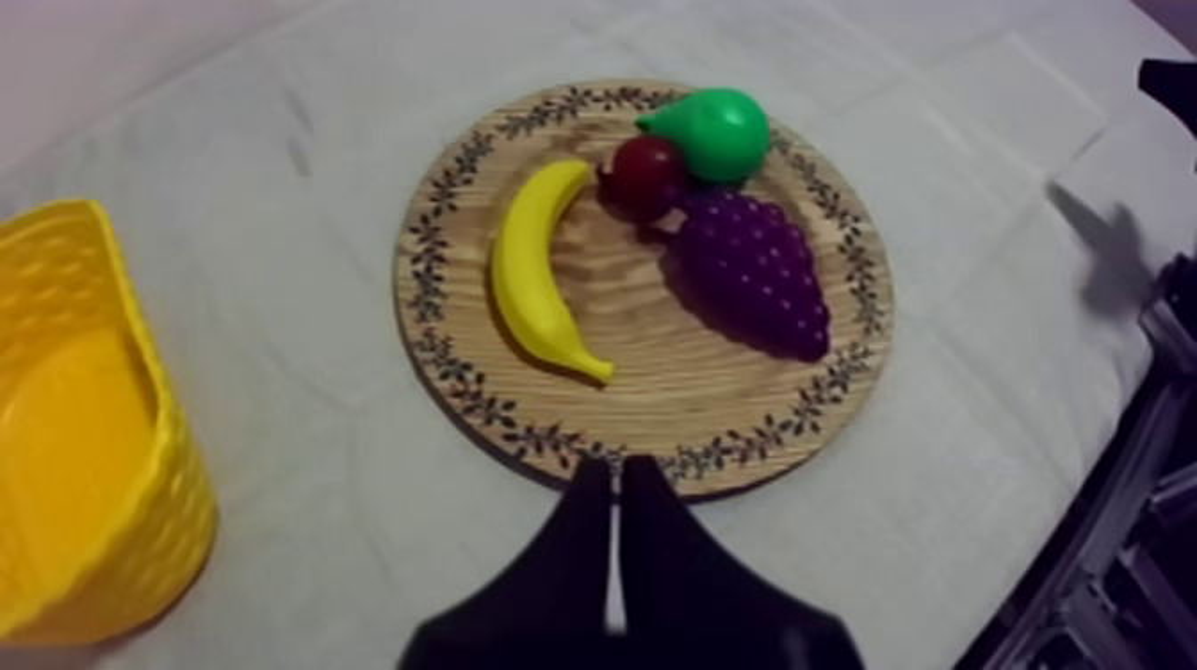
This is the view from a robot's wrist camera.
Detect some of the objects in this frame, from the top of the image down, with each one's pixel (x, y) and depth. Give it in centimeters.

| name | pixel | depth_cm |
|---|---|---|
| green pear | [722, 134] | 43.0 |
| red cherry | [647, 175] | 42.7 |
| purple grape bunch | [743, 257] | 39.2 |
| yellow banana | [529, 302] | 38.2 |
| round wooden plate | [718, 414] | 38.7 |
| yellow plastic basket | [107, 506] | 32.9 |

